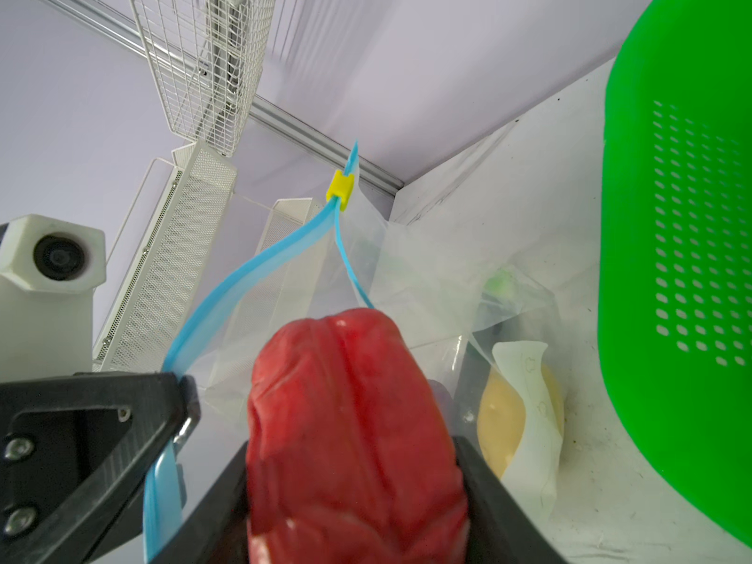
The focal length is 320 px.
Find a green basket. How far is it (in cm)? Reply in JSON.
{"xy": [705, 247], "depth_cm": 16.0}
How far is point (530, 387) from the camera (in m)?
0.222
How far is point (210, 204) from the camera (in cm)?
45.5
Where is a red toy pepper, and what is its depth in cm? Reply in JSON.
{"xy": [357, 494], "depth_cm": 6.5}
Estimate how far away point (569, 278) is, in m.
0.277
